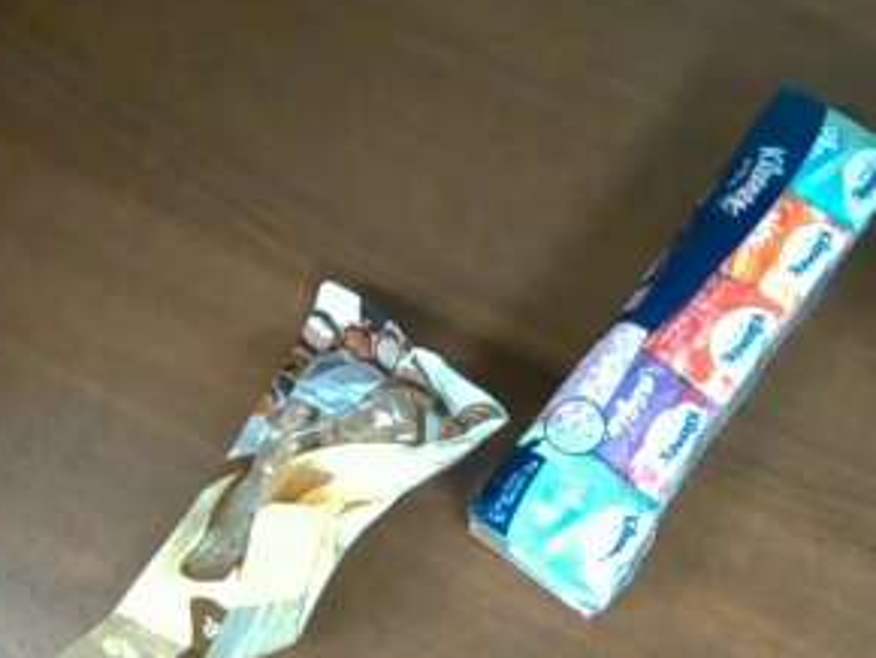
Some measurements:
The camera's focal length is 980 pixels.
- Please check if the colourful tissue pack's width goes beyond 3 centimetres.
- yes
